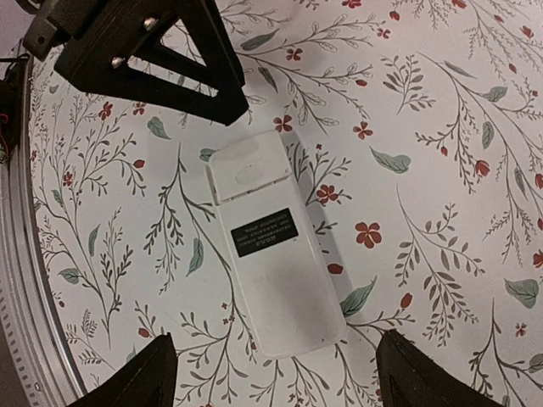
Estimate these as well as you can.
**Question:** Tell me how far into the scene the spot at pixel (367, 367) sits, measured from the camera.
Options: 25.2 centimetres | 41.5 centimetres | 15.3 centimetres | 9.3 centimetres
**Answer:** 15.3 centimetres

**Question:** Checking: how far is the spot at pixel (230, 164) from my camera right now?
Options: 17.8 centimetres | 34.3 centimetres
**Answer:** 17.8 centimetres

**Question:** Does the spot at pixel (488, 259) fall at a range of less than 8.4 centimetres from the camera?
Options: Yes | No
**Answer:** No

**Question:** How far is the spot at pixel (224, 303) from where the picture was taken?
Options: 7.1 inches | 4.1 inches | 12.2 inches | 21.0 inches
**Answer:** 7.1 inches

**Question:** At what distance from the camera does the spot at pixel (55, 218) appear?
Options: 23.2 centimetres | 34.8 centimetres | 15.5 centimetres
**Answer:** 23.2 centimetres

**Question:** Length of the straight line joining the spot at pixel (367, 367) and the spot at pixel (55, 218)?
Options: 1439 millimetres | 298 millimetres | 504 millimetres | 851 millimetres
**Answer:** 298 millimetres

